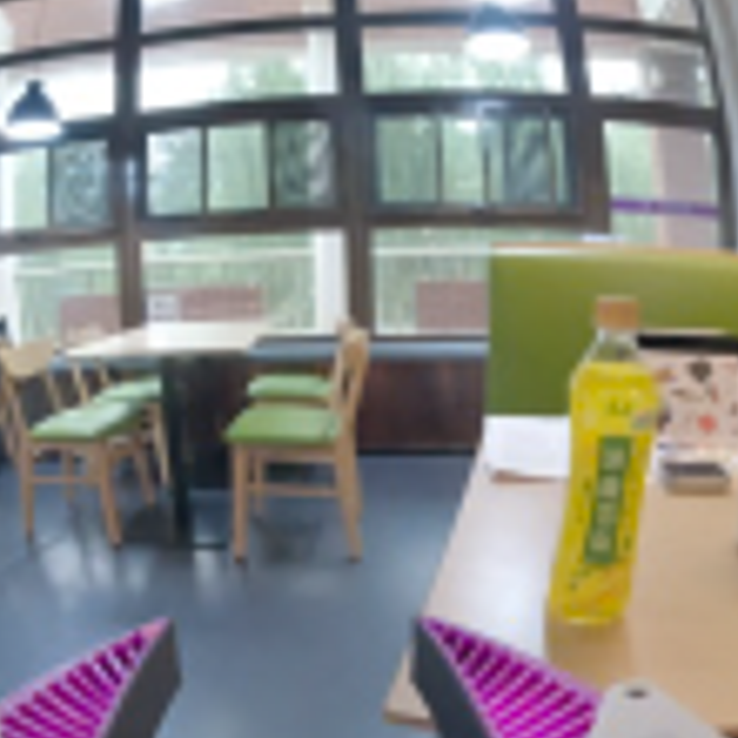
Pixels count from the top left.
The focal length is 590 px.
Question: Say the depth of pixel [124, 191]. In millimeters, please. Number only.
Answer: 3129

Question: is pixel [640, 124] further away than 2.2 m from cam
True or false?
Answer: true

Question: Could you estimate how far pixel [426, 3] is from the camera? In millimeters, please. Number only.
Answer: 3011

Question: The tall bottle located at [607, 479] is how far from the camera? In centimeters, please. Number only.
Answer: 34.5

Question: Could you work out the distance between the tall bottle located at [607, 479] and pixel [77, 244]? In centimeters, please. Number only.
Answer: 350.8

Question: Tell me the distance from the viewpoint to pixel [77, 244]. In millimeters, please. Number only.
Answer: 3177

